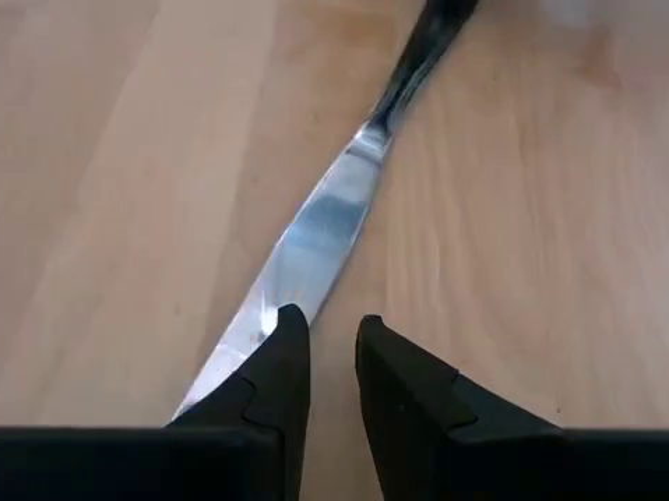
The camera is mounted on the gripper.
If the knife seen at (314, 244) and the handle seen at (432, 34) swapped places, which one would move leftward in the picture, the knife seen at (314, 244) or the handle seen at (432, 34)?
the handle
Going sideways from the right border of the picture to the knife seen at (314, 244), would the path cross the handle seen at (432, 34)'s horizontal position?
yes
